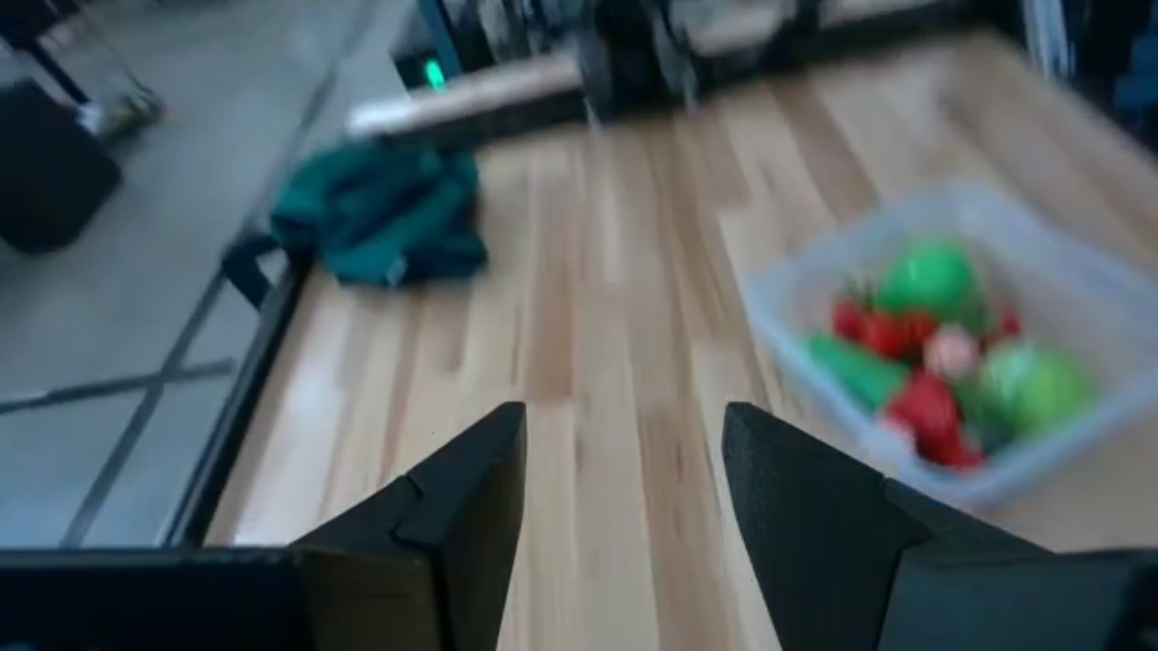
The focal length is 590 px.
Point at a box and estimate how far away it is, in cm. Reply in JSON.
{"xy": [941, 344], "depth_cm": 33.9}
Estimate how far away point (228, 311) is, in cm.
201.9
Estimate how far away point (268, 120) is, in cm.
298.1
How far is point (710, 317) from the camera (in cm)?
43.3
